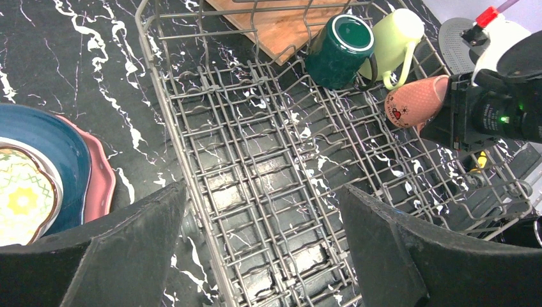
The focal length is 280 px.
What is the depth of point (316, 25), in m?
0.519
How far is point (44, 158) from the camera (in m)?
0.261
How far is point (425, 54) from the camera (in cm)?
57.1
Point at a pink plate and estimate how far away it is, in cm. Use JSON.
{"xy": [102, 175], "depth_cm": 32.3}
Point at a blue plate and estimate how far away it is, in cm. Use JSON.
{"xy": [29, 125], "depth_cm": 29.1}
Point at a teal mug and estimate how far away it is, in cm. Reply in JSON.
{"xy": [341, 48], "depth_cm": 39.8}
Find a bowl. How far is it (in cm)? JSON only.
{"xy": [30, 195], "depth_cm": 25.1}
